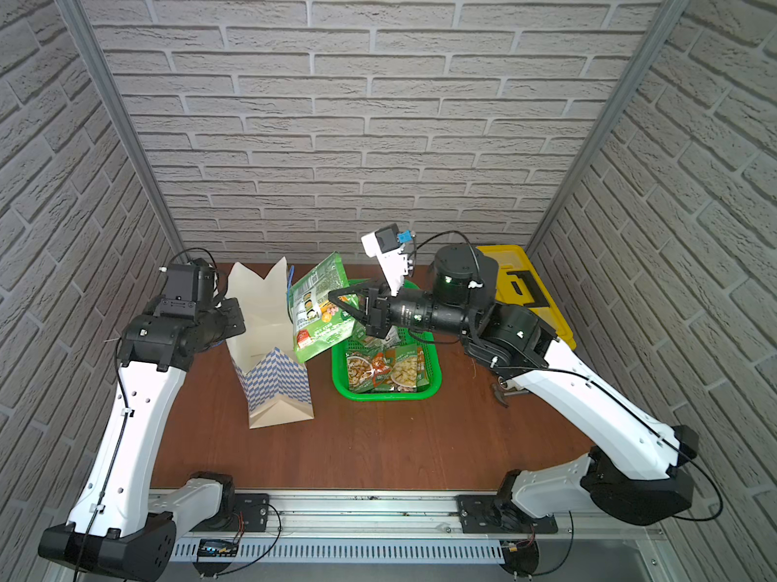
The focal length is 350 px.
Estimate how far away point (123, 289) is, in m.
0.900
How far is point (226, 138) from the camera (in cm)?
93.2
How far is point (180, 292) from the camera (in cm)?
48.9
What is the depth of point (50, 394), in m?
0.679
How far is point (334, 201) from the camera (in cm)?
108.2
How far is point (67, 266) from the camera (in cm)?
71.3
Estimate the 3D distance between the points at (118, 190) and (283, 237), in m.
0.483
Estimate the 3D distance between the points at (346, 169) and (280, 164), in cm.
18.5
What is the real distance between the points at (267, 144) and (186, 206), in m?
0.337
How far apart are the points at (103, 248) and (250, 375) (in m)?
0.506
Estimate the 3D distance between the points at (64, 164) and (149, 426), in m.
0.602
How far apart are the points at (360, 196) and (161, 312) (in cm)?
73.4
